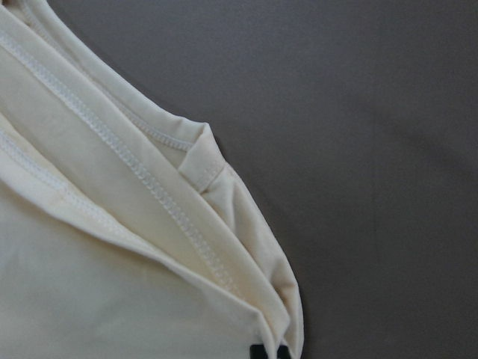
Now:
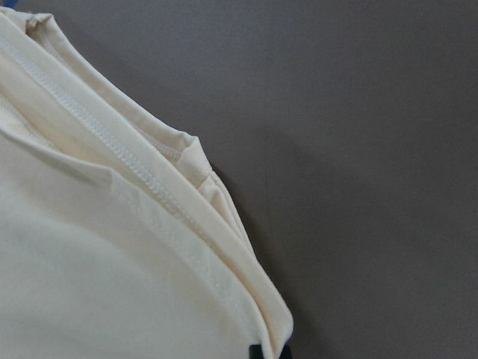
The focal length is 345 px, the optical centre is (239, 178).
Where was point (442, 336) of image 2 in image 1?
out of view
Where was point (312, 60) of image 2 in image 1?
[447, 40]
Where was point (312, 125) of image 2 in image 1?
[445, 127]
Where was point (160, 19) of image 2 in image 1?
out of view
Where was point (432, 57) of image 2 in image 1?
out of view
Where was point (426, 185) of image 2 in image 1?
out of view
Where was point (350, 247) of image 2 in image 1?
out of view
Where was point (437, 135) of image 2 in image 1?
out of view
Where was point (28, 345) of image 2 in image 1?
out of view
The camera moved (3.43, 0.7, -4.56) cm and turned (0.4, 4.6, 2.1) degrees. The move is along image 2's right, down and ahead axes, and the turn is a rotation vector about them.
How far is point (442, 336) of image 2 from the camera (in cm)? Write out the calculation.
Same point in image 1: out of view, so can't triangulate
Estimated depth ≈ 18.8 cm
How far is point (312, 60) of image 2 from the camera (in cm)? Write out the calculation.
Same point in image 1: (447, 40)
Lens distortion: small
Corrected for the turn = (447, 40) rotated by (-0.4, -4.6, -2.1) degrees = (406, 42)
Disparity in x = 406 - 312 = 94 px
Pixels from centre = 406 - 239 = 167 px
Depth = (focal length · move right - pixels from centre · move ahead) / disparity = (345 · 3.43 - 167 · (-4.56)) / 94 = (1183.35 - (-761.52)) / 94 = 1944.87 / 94 = 20.7 cm
